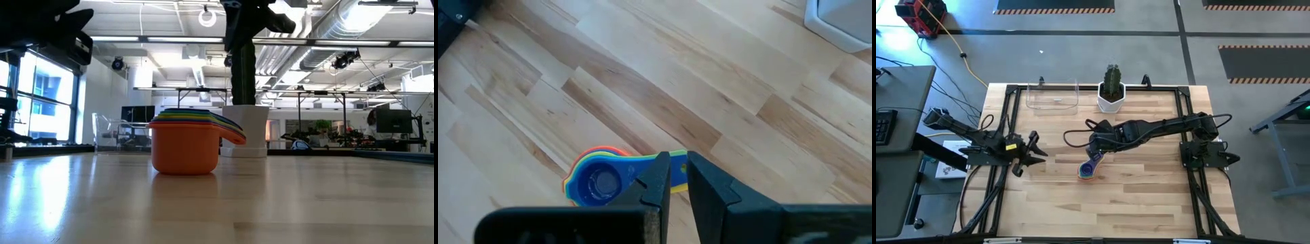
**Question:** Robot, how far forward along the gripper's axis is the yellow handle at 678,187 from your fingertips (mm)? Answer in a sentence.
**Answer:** Moving straight along its axis, the tool tip reaches the level of the yellow handle at 678,187 after 98 mm.

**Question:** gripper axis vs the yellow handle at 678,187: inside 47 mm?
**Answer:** no

